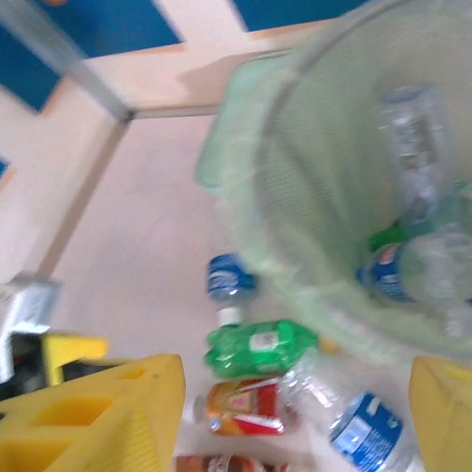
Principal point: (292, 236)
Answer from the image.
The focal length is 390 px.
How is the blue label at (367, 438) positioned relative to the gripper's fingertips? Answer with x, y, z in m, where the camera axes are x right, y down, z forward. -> (0.067, 0.152, 0.258)
